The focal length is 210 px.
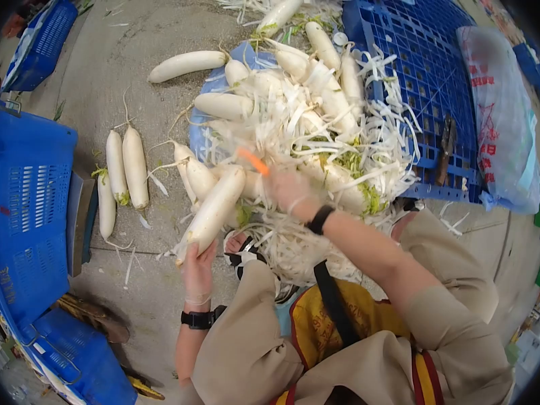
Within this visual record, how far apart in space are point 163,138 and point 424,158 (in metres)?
0.750

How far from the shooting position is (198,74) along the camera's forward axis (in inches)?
20.67

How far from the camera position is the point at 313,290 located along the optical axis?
1.367 ft

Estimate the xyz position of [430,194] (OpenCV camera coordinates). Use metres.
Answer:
(0.460, -0.025, 0.463)

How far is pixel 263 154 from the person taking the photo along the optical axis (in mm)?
492

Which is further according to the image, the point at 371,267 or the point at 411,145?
the point at 411,145

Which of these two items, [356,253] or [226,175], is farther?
[226,175]

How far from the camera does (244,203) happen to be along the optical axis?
1.776 ft

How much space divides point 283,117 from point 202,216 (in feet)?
0.880

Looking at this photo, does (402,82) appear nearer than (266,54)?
Yes

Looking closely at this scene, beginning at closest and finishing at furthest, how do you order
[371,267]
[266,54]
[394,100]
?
1. [371,267]
2. [394,100]
3. [266,54]

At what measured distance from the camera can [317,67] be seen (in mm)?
391

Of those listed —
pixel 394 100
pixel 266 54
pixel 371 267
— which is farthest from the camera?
pixel 266 54

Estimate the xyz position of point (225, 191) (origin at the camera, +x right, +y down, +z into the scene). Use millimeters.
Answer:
(-91, -23, 418)

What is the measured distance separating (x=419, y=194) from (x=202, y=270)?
563 millimetres

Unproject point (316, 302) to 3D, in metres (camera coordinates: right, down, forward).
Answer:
(0.096, 0.203, 0.380)

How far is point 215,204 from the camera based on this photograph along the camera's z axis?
1.319ft

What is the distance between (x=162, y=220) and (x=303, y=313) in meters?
0.480

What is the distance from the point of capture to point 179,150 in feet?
1.678

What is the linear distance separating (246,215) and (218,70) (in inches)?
17.50

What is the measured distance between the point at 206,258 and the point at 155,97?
1.716 ft

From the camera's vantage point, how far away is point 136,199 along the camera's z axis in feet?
1.694

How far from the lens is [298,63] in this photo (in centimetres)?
42.5
